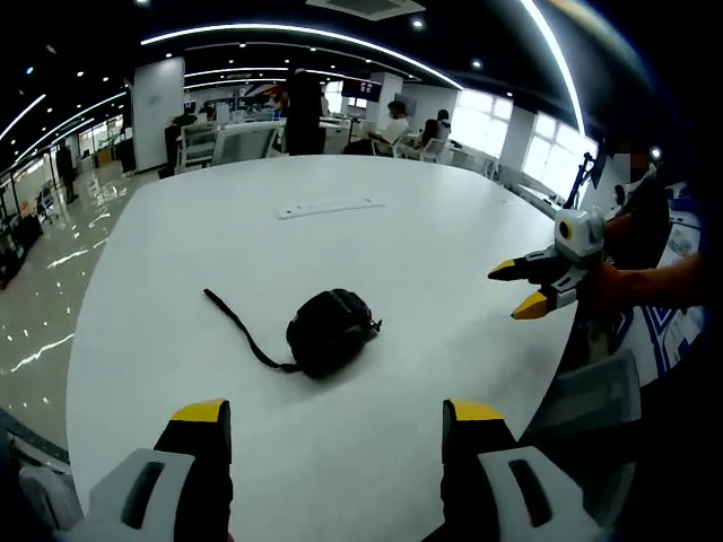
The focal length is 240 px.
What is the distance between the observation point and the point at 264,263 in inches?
14.78

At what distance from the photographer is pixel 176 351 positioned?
0.235 metres

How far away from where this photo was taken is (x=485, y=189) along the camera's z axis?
1088 mm

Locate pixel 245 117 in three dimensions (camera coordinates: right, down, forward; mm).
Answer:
(-2464, -4131, 4402)

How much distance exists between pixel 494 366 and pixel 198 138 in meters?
3.916

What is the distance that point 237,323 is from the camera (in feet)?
0.915

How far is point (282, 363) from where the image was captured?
255 mm

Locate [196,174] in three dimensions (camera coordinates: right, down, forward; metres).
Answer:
(-0.580, -0.433, 0.716)

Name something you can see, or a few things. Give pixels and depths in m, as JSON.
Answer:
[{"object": "tape measure", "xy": [328, 332], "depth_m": 0.216}]

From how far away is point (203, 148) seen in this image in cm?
263.4

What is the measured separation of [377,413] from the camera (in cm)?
22.5

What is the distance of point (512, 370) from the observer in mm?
274

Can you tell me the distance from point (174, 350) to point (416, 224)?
553 mm

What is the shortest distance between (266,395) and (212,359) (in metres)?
0.080

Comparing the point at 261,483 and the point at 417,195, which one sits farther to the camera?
the point at 417,195

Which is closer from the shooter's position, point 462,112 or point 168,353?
point 168,353

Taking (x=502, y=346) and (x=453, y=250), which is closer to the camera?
(x=502, y=346)

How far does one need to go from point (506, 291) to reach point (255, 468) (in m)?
0.508
